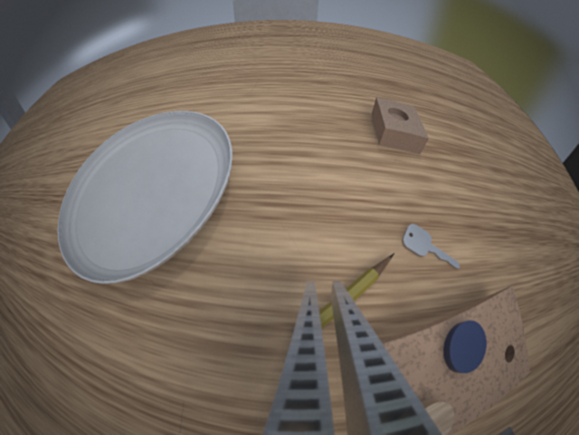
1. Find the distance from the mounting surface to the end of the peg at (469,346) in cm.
0.7
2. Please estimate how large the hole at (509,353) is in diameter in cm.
1.3
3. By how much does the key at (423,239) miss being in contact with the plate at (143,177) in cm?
13.9
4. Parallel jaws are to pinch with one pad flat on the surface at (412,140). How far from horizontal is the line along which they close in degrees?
0
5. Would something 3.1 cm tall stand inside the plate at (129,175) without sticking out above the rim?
nope
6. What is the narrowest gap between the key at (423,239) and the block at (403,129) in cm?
9.4
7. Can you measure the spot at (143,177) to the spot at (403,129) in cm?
26.0
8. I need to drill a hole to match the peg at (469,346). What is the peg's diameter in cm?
3.2
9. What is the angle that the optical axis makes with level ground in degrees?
59
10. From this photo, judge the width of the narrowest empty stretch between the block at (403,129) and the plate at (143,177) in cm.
14.5
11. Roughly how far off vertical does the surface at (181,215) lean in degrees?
90
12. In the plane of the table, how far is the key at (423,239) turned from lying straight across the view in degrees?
36
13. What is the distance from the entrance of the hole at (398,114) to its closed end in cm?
0.7
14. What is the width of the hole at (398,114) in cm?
2.5
